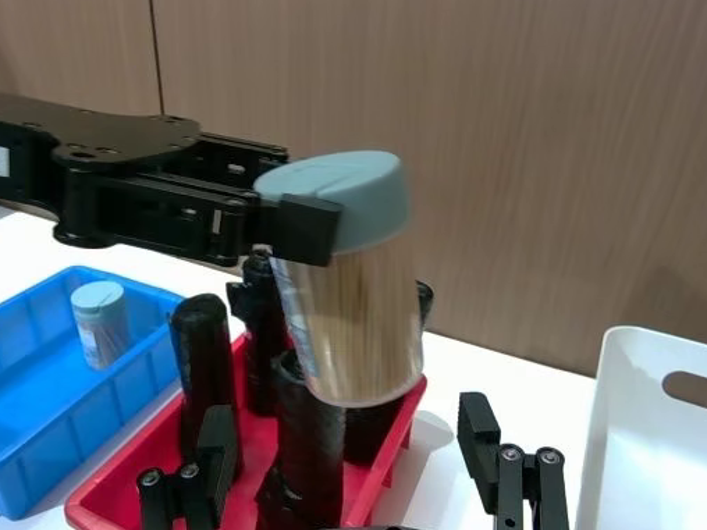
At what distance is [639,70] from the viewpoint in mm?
463

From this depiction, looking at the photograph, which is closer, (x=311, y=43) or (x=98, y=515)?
(x=98, y=515)

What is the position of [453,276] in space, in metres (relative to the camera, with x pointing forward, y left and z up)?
(0.622, -0.111, -0.012)

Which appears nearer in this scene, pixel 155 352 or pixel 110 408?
pixel 110 408

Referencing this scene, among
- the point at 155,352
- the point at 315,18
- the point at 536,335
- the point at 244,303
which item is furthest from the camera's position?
the point at 536,335

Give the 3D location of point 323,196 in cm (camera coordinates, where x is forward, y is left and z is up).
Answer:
(16.3, 0.9, 2.0)

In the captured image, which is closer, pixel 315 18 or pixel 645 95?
pixel 645 95

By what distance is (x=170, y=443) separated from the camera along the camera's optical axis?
431mm

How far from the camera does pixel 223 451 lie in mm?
146

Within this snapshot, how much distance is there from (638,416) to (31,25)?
859 mm

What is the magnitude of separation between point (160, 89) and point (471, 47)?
390 mm

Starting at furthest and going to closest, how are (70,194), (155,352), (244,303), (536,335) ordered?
(536,335) > (155,352) > (244,303) > (70,194)

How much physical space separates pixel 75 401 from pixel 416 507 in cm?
28.6

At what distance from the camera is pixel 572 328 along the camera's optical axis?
0.593 metres

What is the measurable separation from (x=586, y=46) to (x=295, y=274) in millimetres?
412

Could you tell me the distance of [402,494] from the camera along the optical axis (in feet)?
1.509

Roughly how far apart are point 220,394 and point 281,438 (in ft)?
0.237

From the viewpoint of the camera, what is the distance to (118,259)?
2.544ft

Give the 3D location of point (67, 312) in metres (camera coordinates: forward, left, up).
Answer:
(0.607, 0.323, -0.053)

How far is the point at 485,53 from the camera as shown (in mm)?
506

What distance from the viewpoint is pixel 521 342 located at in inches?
24.62

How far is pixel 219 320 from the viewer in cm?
38.4

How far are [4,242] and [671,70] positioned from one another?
34.20 inches
